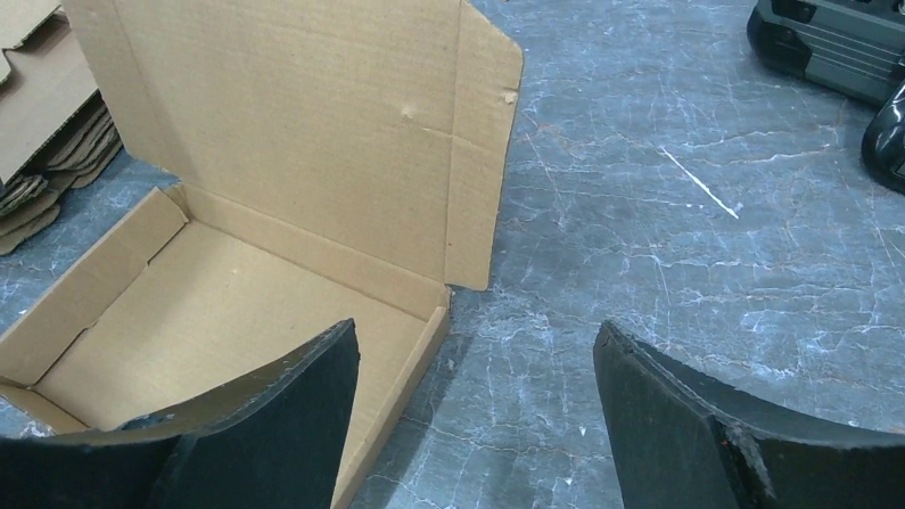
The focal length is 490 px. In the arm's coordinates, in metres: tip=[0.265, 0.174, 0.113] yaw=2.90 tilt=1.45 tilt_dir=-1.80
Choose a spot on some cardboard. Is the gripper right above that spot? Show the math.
Cardboard: at (323, 111)
Where the gripper would land: (496, 425)
Gap right in the image ≈ -0.069 m
Gap up in the image ≈ 0.111 m
Image right, in the arm's axes = (cos(yaw), sin(yaw)) = (cos(2.90), sin(2.90)) = (-0.971, 0.239)
Image up, in the arm's axes = (-sin(yaw), cos(yaw)) = (-0.239, -0.971)
Move = gap right × image right + gap up × image up = -0.069 × (-0.971, 0.239) + 0.111 × (-0.239, -0.971) = (0.040, -0.124) m
Target = tip + move = (0.265, 0.174) + (0.040, -0.124) = (0.305, 0.050) m
Length of the move = √(0.040² + (-0.124)²) = 0.130 m
Lined up (within 0.02 m)? 0.130 ≥ 0.02, so no
